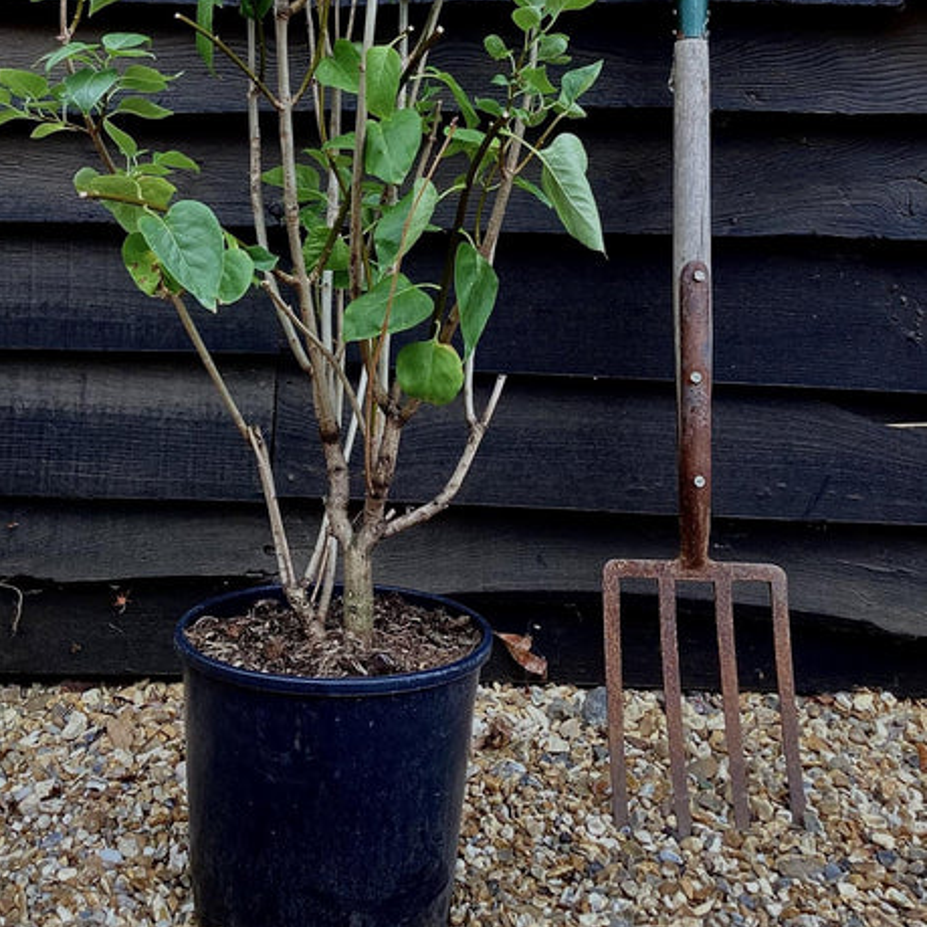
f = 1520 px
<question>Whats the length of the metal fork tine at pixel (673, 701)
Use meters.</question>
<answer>0.29 m.</answer>
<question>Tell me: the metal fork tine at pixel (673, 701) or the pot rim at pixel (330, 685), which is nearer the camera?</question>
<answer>The pot rim.</answer>
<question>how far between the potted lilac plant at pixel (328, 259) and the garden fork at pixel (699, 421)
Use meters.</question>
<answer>0.50 m.</answer>
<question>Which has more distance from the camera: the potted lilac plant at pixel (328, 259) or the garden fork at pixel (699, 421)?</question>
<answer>The garden fork.</answer>
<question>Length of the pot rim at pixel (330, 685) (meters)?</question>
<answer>0.28 m.</answer>
